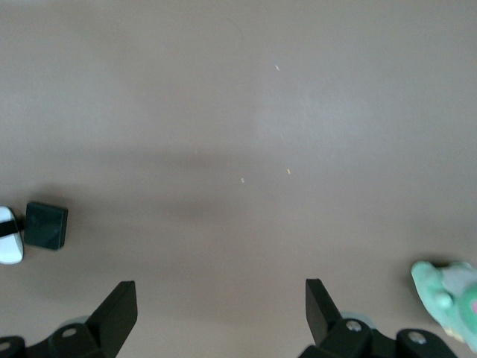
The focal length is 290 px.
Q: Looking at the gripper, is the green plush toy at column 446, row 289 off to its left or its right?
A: Right.
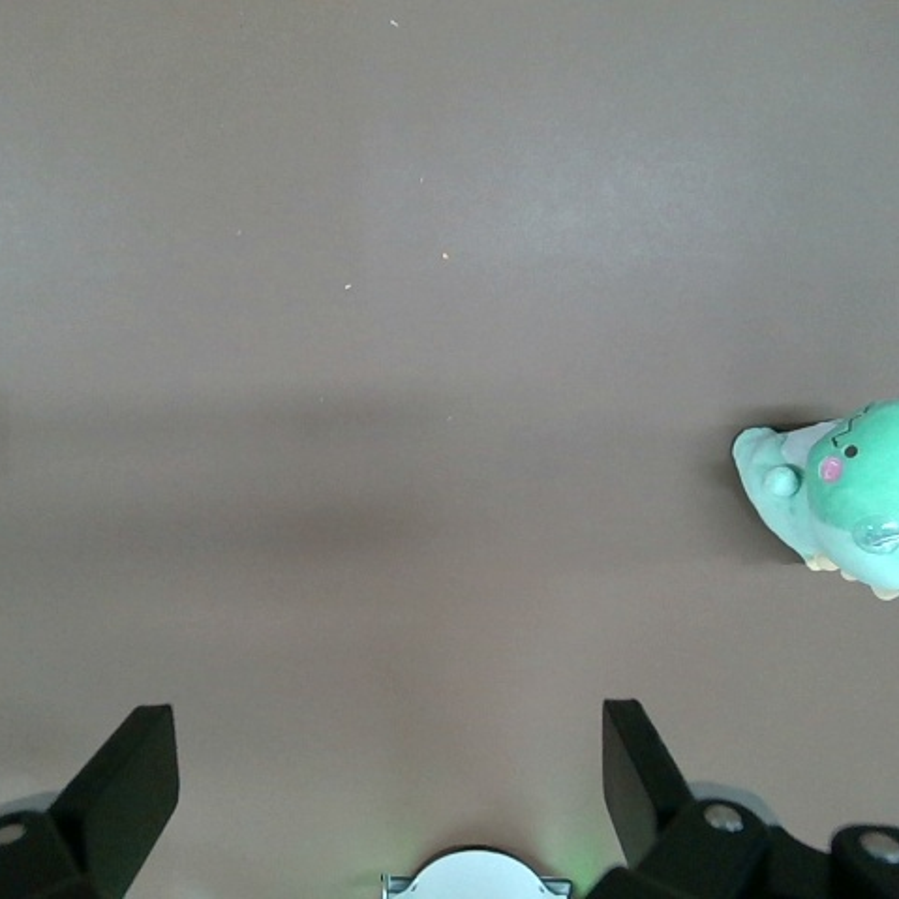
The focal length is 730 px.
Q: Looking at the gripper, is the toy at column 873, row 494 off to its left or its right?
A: Right.
